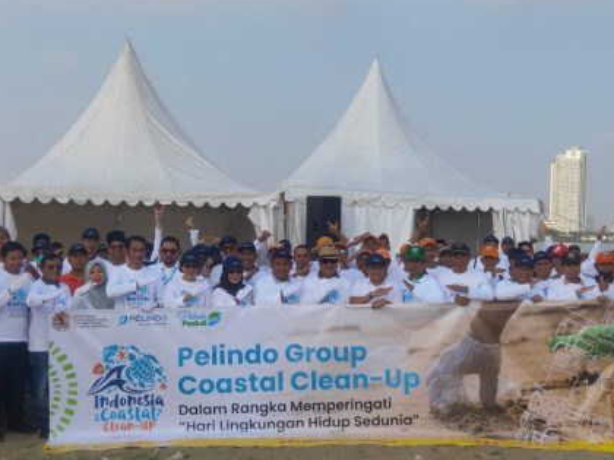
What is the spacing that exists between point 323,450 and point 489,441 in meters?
1.30

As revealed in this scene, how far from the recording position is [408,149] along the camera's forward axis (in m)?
14.2

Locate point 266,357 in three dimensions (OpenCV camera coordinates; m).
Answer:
(-0.31, 1.00, 5.44)

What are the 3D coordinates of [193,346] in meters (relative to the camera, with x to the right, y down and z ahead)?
(-0.88, 0.92, 5.46)

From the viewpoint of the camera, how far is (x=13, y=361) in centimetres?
579

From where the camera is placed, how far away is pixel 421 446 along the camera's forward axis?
211 inches

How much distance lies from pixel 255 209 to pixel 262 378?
6457 mm

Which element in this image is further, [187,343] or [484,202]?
[484,202]

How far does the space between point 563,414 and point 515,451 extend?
528mm

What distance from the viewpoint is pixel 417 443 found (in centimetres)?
536

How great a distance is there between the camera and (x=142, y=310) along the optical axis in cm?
550

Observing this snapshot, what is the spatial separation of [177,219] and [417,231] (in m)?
4.75

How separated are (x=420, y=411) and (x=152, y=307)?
2.28 m

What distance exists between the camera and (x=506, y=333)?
5501 mm

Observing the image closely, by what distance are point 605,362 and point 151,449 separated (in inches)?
145

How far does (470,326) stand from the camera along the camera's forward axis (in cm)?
549

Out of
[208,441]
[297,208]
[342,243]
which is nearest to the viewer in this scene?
[208,441]

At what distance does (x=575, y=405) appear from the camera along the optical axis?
214 inches

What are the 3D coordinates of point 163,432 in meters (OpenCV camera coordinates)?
(-1.11, 1.58, 5.43)

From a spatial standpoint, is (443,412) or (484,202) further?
(484,202)

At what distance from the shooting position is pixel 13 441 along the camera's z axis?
569cm

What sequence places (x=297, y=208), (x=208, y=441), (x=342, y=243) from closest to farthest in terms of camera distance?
(x=208, y=441), (x=342, y=243), (x=297, y=208)
